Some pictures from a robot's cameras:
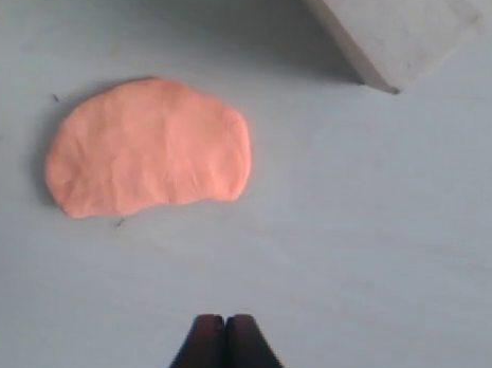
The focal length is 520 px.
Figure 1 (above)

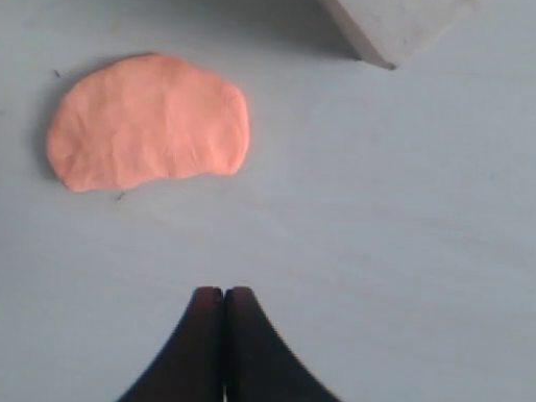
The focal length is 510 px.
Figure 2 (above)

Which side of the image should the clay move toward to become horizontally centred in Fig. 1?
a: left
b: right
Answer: b
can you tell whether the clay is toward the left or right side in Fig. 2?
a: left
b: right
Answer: a
